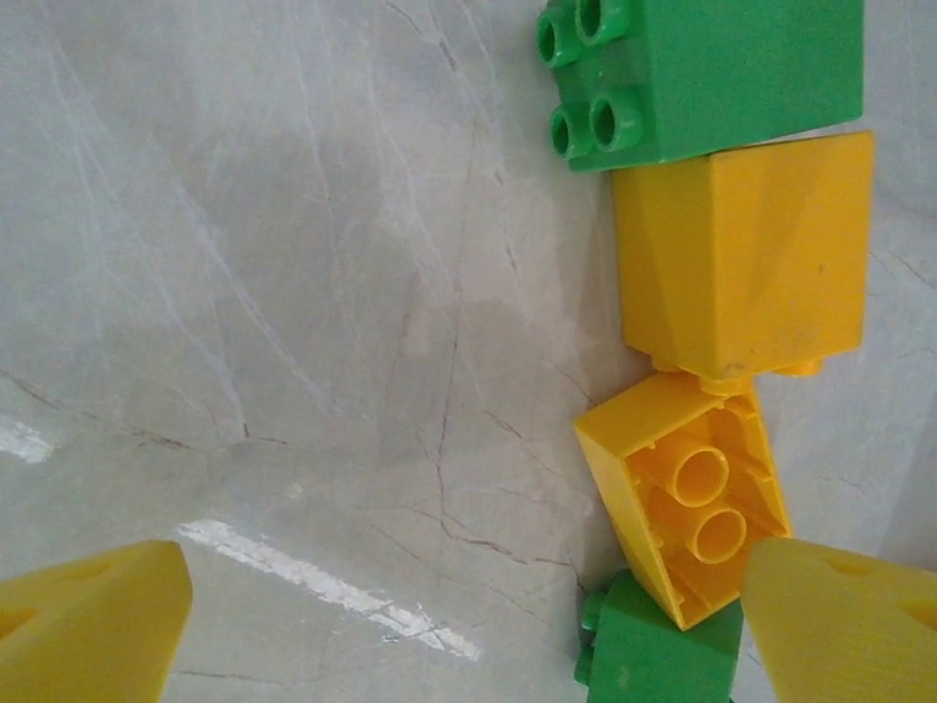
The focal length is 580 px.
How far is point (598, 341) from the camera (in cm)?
12.6
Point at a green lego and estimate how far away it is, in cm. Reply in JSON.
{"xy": [662, 79], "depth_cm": 8.3}
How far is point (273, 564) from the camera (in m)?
0.12
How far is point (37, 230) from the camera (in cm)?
9.4
